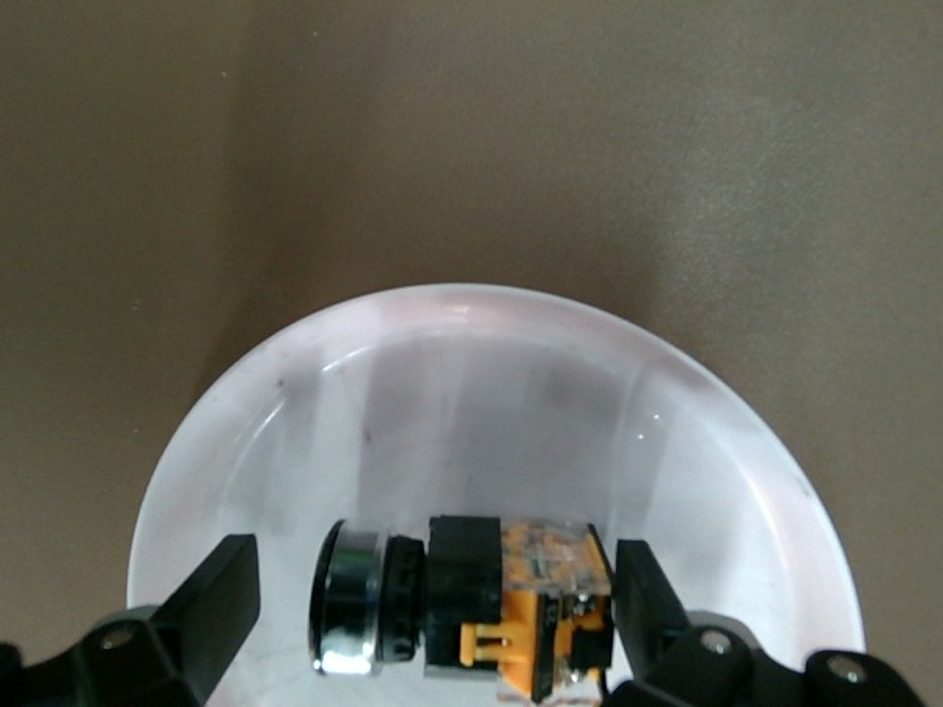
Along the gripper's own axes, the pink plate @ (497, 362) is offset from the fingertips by 1.5 cm to the right, 5.2 cm up and 0.2 cm forward.
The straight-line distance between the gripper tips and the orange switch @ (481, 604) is 3.3 cm.
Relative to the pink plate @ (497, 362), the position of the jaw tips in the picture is lower.
